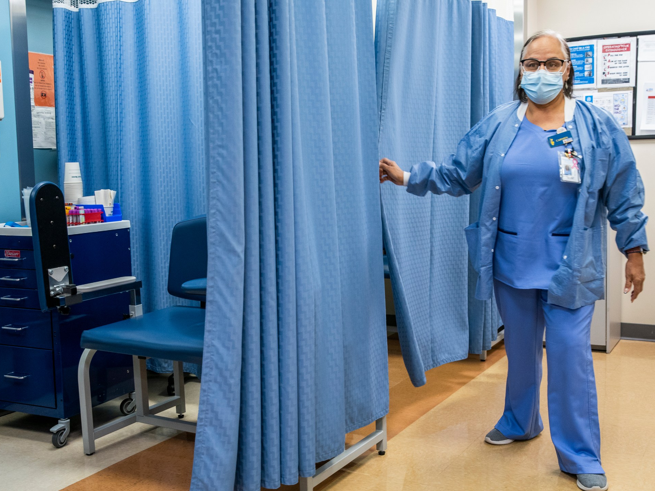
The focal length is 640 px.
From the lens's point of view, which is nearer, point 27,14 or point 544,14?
point 27,14

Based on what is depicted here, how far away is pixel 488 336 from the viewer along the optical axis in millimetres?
3324

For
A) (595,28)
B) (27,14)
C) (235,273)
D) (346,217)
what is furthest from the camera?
(595,28)

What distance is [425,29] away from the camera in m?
2.67

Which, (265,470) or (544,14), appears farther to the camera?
(544,14)

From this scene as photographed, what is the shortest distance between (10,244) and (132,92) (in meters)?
0.91

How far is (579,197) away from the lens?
208 cm

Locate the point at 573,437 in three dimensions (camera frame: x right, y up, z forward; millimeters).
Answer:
(829, -648, 2141)

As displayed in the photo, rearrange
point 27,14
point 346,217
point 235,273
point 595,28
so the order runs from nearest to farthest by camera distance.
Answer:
point 235,273, point 346,217, point 27,14, point 595,28

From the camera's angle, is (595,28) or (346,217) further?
(595,28)

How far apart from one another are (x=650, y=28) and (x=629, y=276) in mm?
2317

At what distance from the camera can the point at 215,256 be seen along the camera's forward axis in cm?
166

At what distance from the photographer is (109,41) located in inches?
120

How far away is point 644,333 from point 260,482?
3078mm

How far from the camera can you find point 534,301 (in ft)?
7.38

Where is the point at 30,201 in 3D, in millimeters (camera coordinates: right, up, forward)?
(-1058, 158, 2302)

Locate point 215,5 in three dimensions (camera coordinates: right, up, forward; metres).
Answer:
(-0.28, 0.61, 1.63)

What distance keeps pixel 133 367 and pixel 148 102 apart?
48.3 inches

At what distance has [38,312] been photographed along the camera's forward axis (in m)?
2.59

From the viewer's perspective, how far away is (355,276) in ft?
6.93

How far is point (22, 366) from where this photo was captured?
2.64 metres

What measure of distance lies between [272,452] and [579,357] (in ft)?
3.49

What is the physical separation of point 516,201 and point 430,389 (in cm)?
126
